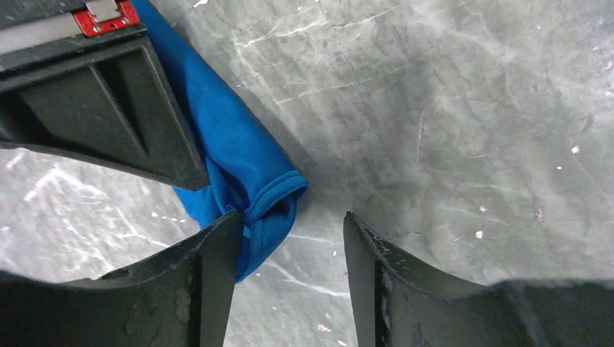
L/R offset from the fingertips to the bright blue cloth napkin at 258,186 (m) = left 0.017
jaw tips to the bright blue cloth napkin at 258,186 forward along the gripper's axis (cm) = 1.0
